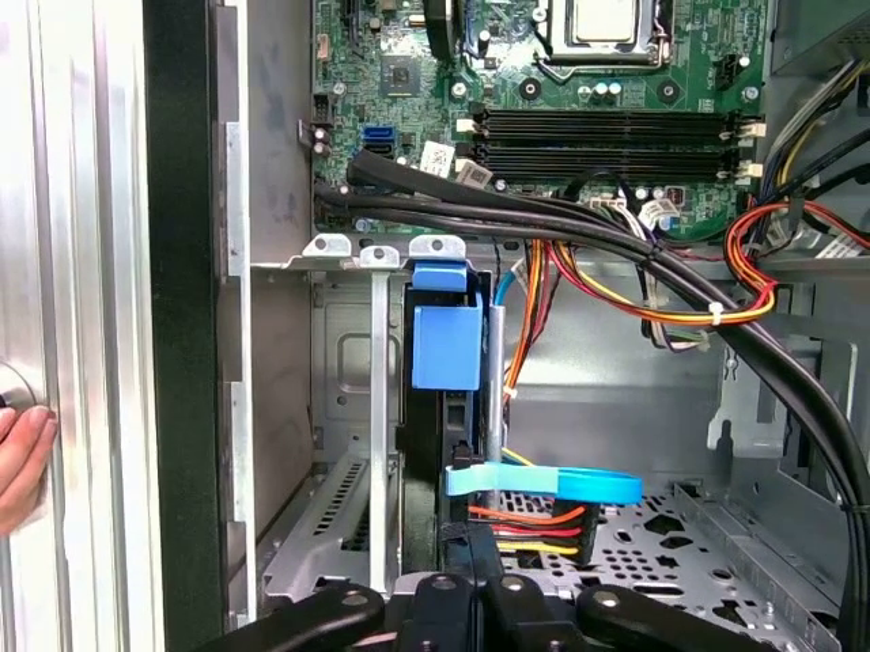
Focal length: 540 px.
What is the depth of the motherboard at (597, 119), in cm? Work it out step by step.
True span ≈ 23.6 cm
Opposite edges: (313, 119), (760, 119)
Span in pixels = 760 - 313 = 447 px
Distance = focal length · true span / span in pixels = 540 · 23.6 / 447 = 28.5 cm
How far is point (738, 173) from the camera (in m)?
0.280
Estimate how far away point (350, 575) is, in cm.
19.5
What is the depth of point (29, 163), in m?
0.327
